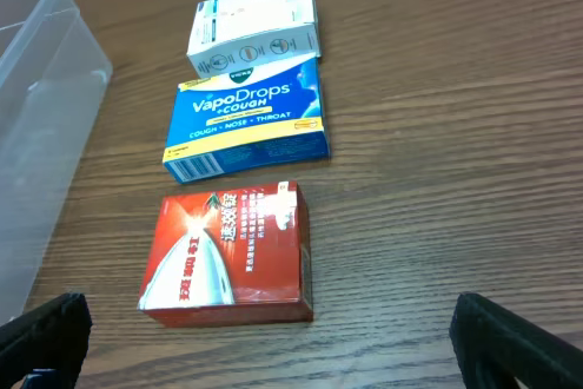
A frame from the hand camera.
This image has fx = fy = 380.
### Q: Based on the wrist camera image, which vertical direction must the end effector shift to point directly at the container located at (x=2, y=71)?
up

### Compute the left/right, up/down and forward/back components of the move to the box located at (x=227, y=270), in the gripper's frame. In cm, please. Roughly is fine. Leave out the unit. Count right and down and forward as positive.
[-2, 6, 9]

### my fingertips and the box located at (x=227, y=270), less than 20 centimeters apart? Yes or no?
Yes.

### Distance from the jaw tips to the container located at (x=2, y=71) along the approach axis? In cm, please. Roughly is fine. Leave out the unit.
18

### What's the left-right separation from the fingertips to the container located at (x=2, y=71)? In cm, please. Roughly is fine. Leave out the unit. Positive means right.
-17

